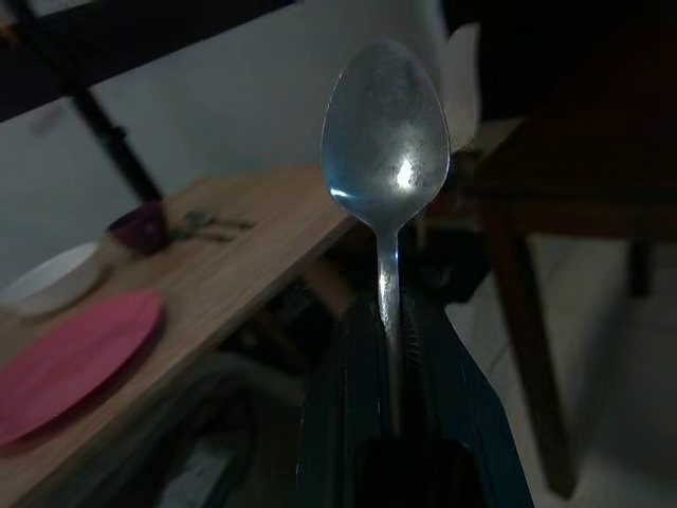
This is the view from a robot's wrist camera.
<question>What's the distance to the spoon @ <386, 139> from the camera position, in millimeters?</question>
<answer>120 millimeters.</answer>
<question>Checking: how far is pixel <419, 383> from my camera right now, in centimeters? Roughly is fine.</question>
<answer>Roughly 7 centimeters from the viewpoint.</answer>
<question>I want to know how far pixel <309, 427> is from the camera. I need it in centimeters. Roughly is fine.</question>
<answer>I'd say 7 centimeters.</answer>
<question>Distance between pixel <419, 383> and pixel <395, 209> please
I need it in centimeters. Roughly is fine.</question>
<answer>Roughly 6 centimeters.</answer>
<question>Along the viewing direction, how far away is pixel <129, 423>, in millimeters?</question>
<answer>I'd say 346 millimeters.</answer>
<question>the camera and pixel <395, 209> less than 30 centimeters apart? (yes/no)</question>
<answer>Yes.</answer>
